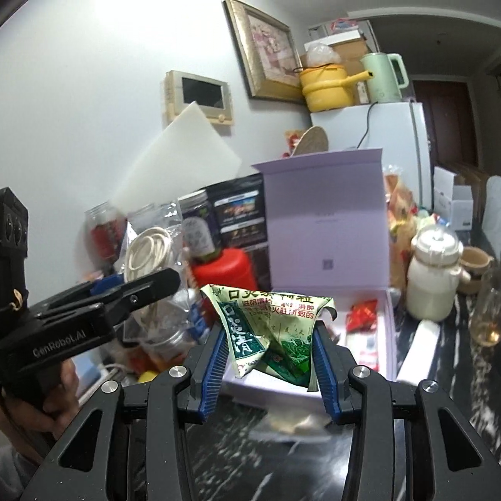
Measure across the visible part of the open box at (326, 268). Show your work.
True size ~ 22.2 cm
Edges: (270, 273), (389, 263)
Size in the image = sqrt((389 - 270)**2 + (273 - 263)**2) = 119 px
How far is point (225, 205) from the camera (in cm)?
44.8
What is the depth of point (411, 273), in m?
0.35
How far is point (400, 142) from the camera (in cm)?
77.7
